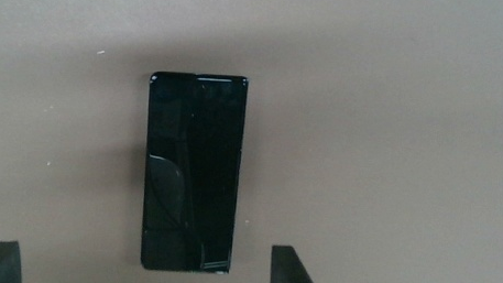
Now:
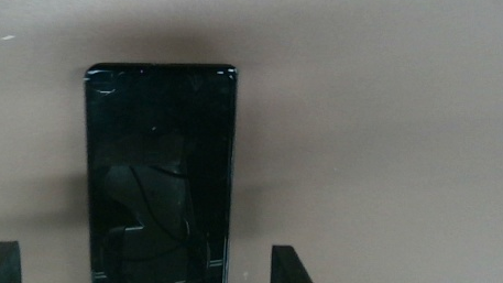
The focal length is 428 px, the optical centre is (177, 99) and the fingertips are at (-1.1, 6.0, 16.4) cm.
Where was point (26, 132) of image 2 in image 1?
[106, 116]
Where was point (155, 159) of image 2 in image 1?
[192, 137]
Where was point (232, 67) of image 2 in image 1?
[245, 78]
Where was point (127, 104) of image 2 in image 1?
[176, 100]
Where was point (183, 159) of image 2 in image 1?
[210, 138]
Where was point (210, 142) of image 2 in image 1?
[229, 127]
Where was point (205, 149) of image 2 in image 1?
[225, 132]
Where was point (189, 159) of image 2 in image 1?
[215, 138]
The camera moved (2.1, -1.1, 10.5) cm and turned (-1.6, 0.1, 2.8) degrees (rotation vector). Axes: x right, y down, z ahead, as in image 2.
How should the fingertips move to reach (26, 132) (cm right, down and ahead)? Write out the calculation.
Match in image 1: (106, 116)
Lens distortion: small
Corrected for the turn = (106, 116) rotated by (1.6, -0.1, -2.8) degrees = (106, 108)
Disparity in x = 106 - 26 = 80 px
Pixels from centre = 106 - 177 = -71 px
Depth = (focal length · move right - pixels from centre · move ahead) / disparity = (428 · 2.1 - (-71) · 10.5) / 80 = (898.8 - (-745.5)) / 80 = 1644.3 / 80 = 20.6 cm
Right of the camera = (x - centre x) · depth / focal length = (26 - 177) · 20.6 / 428 = -7.3 cm
Down from the camera = (y - centre y) · depth / focal length = (132 - 99) · 20.6 / 428 = 1.6 cm
From the fingertips = (right, down, depth) - fingertips = (-7.3, 1.6, 20.6) - (-1.1, 6.0, 16.4) = (-6.2, -4.4, 4.2) cm
Would the fingertips close on that exact spot? no
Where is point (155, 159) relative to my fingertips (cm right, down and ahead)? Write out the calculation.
Match in image 1: (192, 137)
Lens distortion: small
Corrected for the turn = (192, 137) rotated by (1.6, -0.1, -2.8) degrees = (193, 124)
Disparity in x = 193 - 155 = 38 px
Pixels from centre = 193 - 177 = 16 px
Depth = (focal length · move right - pixels from centre · move ahead) / disparity = (428 · 2.1 - 16 · 10.5) / 38 = (898.8 - 168) / 38 = 730.8 / 38 = 19.2 cm
Right of the camera = (x - centre x) · depth / focal length = (155 - 177) · 19.2 / 428 = -1.0 cm
Down from the camera = (y - centre y) · depth / focal length = (159 - 99) · 19.2 / 428 = 2.7 cm
From the fingertips = (right, down, depth) - fingertips = (-1.0, 2.7, 19.2) - (-1.1, 6.0, 16.4) = (0.1, -3.3, 2.8) cm
Would the fingertips close on that exact spot? no
